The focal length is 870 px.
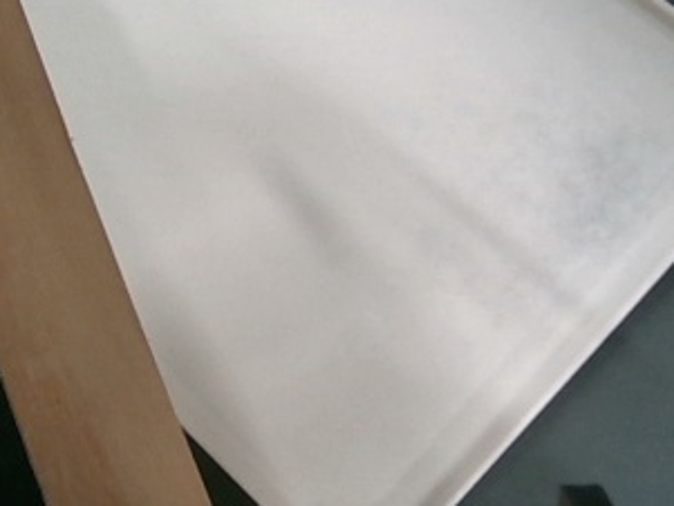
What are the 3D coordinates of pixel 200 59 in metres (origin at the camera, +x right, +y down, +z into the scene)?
(-0.062, -0.089, 0.390)

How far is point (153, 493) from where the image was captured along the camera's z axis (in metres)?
0.20

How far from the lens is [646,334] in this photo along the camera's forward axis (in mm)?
337

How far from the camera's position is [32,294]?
0.631 feet

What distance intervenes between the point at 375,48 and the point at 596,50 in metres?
0.09

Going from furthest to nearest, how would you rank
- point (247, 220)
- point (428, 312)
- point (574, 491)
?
point (247, 220) → point (428, 312) → point (574, 491)

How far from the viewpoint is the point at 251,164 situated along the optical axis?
1.266 feet

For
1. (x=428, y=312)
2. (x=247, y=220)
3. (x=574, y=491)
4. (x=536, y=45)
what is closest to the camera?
(x=574, y=491)

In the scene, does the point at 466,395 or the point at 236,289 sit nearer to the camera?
the point at 466,395

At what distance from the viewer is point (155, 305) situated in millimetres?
408

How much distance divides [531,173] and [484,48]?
0.179 ft

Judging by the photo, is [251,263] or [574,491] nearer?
[574,491]

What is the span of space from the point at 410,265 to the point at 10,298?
0.20 m

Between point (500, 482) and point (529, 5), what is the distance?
195 mm

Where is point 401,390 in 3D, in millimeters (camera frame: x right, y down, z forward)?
(28, 58, 371)

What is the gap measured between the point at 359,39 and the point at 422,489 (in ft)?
0.63

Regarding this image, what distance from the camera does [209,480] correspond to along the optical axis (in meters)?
0.41

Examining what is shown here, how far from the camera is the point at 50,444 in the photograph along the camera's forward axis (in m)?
0.18

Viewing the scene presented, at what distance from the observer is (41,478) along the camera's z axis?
17.4 centimetres

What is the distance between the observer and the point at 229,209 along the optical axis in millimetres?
391

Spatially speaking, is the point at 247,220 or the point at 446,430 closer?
the point at 446,430

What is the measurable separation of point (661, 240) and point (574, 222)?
0.03 metres

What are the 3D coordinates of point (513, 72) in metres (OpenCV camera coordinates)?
(0.071, -0.073, 0.344)
